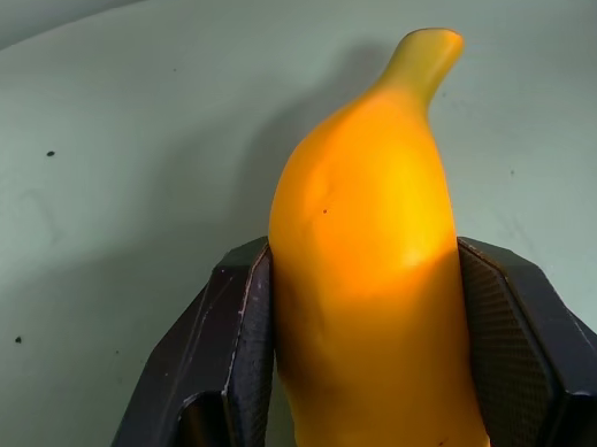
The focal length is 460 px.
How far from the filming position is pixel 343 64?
0.485 ft

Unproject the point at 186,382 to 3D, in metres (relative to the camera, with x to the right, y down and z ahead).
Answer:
(-0.015, 0.021, 0.062)

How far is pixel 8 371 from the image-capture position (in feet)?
0.33

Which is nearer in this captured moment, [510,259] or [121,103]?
[510,259]

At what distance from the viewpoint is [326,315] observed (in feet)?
0.26

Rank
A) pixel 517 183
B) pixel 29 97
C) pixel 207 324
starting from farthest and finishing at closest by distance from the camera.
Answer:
pixel 517 183 > pixel 29 97 > pixel 207 324

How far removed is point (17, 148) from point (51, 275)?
0.04 meters

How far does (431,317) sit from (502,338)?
0.042 ft

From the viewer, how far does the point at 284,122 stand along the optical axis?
134 mm

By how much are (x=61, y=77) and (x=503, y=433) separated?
13.3 centimetres

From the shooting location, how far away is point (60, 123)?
121 mm

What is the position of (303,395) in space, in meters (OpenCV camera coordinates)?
(0.001, 0.032, 0.083)

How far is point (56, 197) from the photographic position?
0.11m

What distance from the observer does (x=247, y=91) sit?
5.34 inches

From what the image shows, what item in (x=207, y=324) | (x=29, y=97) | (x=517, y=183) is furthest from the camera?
(x=517, y=183)

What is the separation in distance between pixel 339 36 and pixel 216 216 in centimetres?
8.0

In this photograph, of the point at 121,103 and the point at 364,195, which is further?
the point at 121,103

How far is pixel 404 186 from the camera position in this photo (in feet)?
0.28

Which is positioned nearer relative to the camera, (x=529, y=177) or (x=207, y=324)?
(x=207, y=324)

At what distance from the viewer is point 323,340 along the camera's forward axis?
0.08 meters

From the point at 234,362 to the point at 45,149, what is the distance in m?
0.09

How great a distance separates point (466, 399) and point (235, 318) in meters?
0.04

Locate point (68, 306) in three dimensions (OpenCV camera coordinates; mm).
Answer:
(-52, 19, 106)
